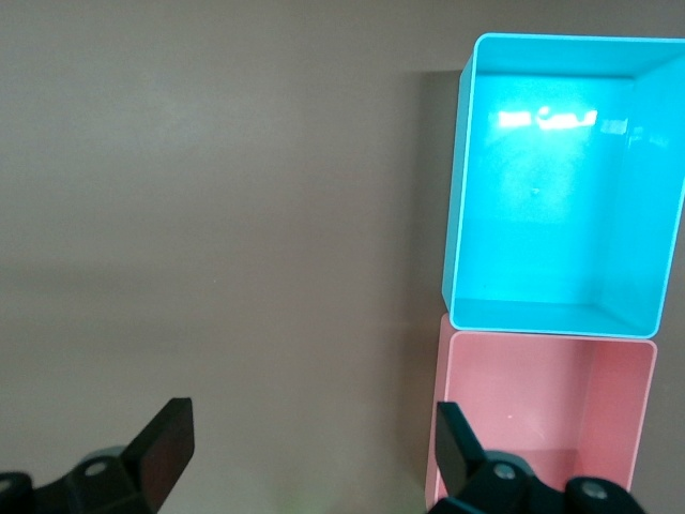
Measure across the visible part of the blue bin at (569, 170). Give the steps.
Actual size ≈ 32.0 cm
Edge pixels: (558, 333), (573, 36)
Size in the image = √((573 − 558)² + (333 − 36)²) = 297 px
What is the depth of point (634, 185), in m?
0.510
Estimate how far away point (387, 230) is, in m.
0.555
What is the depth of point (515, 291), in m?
0.568
